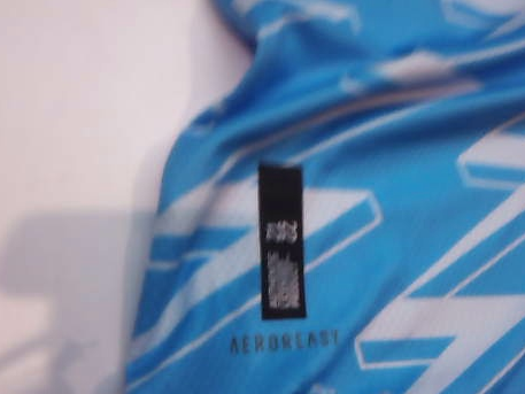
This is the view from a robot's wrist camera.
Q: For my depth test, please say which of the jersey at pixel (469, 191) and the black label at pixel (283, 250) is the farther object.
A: The jersey is the farther one.
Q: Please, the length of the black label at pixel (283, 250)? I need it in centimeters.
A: It's 5.2 cm long.
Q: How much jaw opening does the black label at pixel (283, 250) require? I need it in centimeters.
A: 1.6 cm
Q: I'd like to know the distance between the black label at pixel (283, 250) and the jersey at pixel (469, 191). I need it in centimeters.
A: approx 8.9 cm
